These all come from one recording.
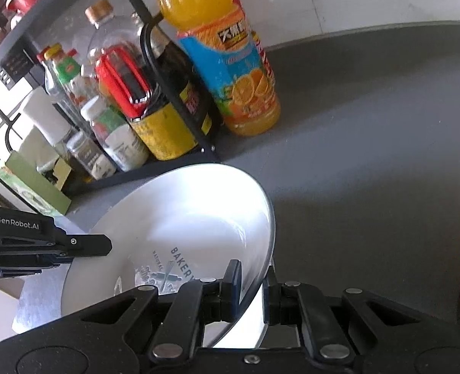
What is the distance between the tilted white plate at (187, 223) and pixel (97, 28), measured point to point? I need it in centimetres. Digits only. 27.6
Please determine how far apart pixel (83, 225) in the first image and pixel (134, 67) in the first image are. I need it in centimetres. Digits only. 29.1
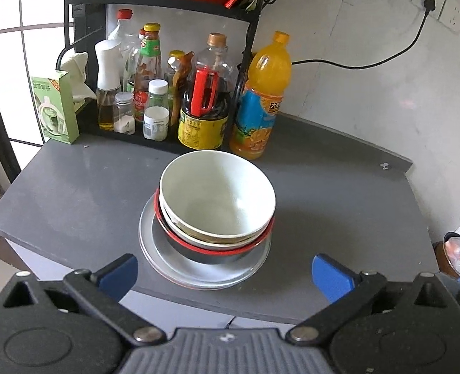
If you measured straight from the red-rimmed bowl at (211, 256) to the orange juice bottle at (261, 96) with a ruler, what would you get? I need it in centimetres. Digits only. 32.0
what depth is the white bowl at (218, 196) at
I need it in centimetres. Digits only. 41.8
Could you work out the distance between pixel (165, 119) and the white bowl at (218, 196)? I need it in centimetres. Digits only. 24.2
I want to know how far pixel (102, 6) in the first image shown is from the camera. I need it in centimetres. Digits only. 27.2
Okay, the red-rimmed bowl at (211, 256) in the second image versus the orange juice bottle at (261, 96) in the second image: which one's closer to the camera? red-rimmed bowl
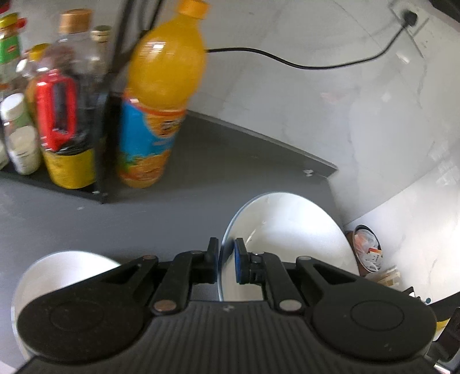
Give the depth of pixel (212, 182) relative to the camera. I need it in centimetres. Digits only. 42.3
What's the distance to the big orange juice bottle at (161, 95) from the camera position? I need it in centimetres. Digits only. 19.8
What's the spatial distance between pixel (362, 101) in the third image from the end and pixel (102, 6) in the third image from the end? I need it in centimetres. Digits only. 36.4
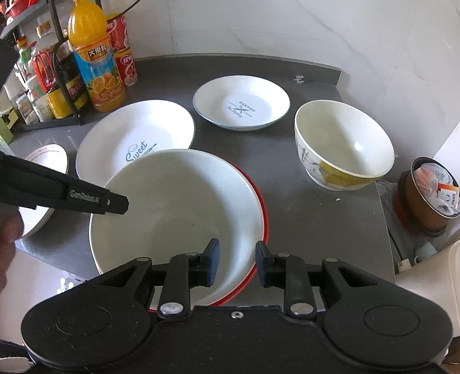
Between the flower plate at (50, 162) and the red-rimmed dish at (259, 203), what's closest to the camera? red-rimmed dish
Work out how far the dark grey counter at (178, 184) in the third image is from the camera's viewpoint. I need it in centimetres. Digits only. 38.5
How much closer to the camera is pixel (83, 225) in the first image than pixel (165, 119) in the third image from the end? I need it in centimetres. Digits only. 9.9
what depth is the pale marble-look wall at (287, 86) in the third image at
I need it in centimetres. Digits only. 38.4
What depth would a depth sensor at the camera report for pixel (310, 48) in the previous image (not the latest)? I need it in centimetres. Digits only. 30.8
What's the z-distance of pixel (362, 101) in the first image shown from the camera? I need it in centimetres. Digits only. 35.0
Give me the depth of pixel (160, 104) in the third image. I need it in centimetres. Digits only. 20.9
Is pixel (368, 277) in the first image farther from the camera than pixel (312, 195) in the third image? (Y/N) N
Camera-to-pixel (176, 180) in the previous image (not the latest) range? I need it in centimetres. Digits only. 38.7
